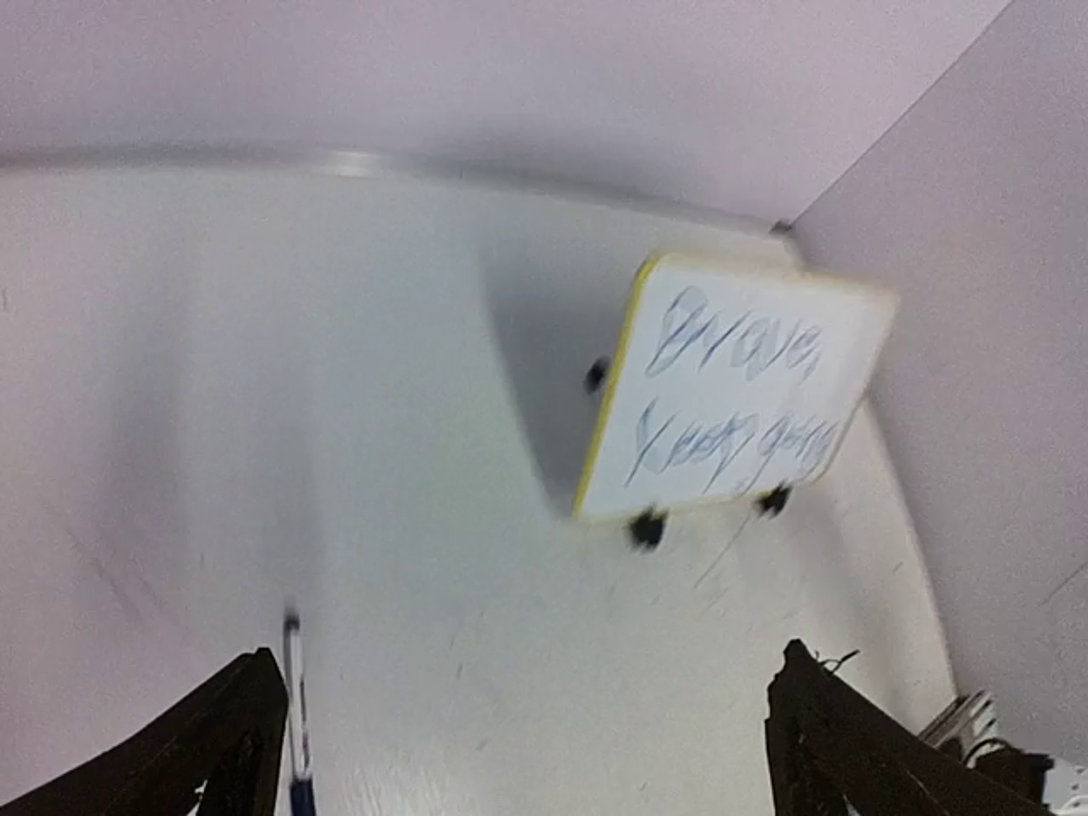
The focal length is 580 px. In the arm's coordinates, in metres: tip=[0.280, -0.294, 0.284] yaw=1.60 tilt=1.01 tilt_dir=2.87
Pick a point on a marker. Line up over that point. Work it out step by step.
Marker: at (293, 629)
Where the gripper would land: (340, 677)
Offset right in the image ≈ -0.033 m
Offset up in the image ≈ 0.027 m
Image right, in the arm's axes = (cos(yaw), sin(yaw)) = (cos(1.60), sin(1.60)) = (-0.029, 1.000)
Image up, in the arm's axes = (-sin(yaw), cos(yaw)) = (-1.000, -0.029)
Move = offset right × image right + offset up × image up = -0.033 × (-0.029, 1.000) + 0.027 × (-1.000, -0.029) = (-0.026, -0.034) m
New position = tip + move = (0.280, -0.294) + (-0.026, -0.034) = (0.254, -0.328) m
Distance to move = √((-0.026)² + (-0.034)²) = 0.043 m
Lined up before moving (within 0.02 m)? 0.043 ≥ 0.02, so no
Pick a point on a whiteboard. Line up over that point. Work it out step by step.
Whiteboard: at (742, 369)
Where the gripper would land: (340, 677)
Offset right in the image ≈ 0.237 m
Offset up in the image ≈ 0.207 m
Image right, in the arm's axes = (cos(yaw), sin(yaw)) = (cos(1.60), sin(1.60)) = (-0.029, 1.000)
Image up, in the arm's axes = (-sin(yaw), cos(yaw)) = (-1.000, -0.029)
Move = offset right × image right + offset up × image up = 0.237 × (-0.029, 1.000) + 0.207 × (-1.000, -0.029) = (-0.214, 0.231) m
New position = tip + move = (0.280, -0.294) + (-0.214, 0.231) = (0.066, -0.063) m
Distance to move = √((-0.214)² + 0.231²) = 0.315 m
Lined up before moving (within 0.02 m)? 0.315 ≥ 0.02, so no
